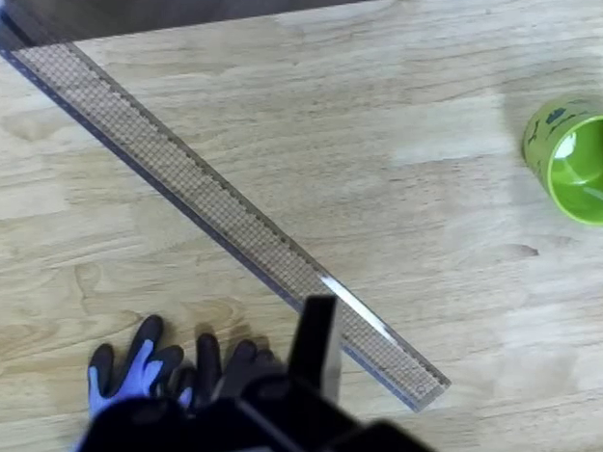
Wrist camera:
The spot at (334,212) is at a depth of 63.1 centimeters.
The distance between the lens and the spot at (375,108) is 59.5 centimeters.
From the viewpoint of this photo, the spot at (537,408) is 68.0 centimeters away.
The camera sees the spot at (544,421) at a depth of 68.6 centimeters.
The spot at (254,196) appears at a camera distance of 63.2 centimeters.
The photo places the spot at (182,282) at a depth of 66.9 centimeters.
The spot at (375,108) and the spot at (182,282) are 23.9 centimeters apart.
